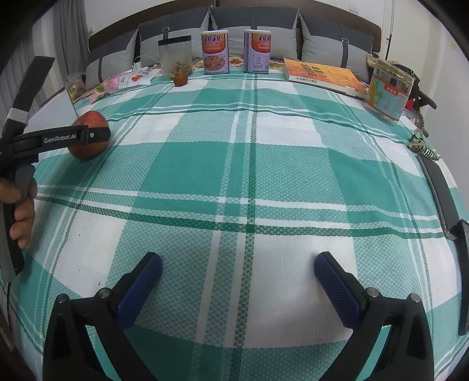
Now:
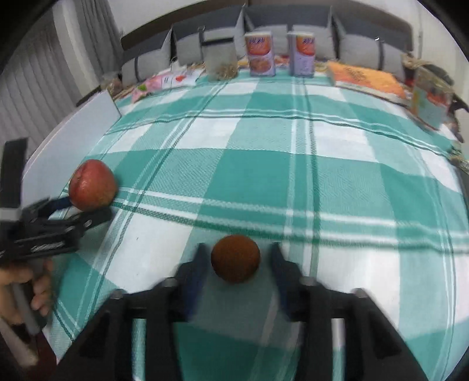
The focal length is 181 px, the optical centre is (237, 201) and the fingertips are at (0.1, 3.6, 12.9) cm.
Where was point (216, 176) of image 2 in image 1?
[152, 169]
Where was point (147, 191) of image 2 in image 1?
[90, 187]
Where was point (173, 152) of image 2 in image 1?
[117, 148]
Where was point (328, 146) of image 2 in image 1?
[271, 134]
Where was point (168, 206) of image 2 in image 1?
[107, 201]
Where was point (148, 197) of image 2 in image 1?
[91, 194]
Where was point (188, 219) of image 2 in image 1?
[123, 212]
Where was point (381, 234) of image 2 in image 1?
[328, 218]
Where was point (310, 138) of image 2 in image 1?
[252, 127]
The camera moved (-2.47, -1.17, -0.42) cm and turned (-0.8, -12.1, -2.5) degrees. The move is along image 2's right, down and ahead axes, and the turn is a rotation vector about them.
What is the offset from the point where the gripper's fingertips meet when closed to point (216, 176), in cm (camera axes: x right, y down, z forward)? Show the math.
Same point in image 1: (152, 169)
Lens distortion: too large to triangulate
Depth by eye ≈ 17.9 cm
Right of the camera = (x - centre x) · depth / focal length = (216 - 237) · 17.9 / 181 = -2.1 cm
Down from the camera = (y - centre y) · depth / focal length = (176 - 201) · 17.9 / 181 = -2.5 cm
From the fingertips = (right, down, depth) - fingertips = (-2.1, -2.5, 17.9) - (0.1, 3.6, 12.9) = (-2.2, -6.1, 5.0) cm
Between the fingers? no
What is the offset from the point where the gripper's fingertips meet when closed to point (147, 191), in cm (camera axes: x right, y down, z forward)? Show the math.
Same point in image 1: (90, 187)
Lens distortion: too large to triangulate
Depth by eye ≈ 18.4 cm
Right of the camera ≈ -10.0 cm
Down from the camera ≈ -1.2 cm
From the fingertips = (right, down, depth) - fingertips = (-10.0, -1.2, 18.4) - (0.1, 3.6, 12.9) = (-10.1, -4.8, 5.5) cm
Between the fingers? no
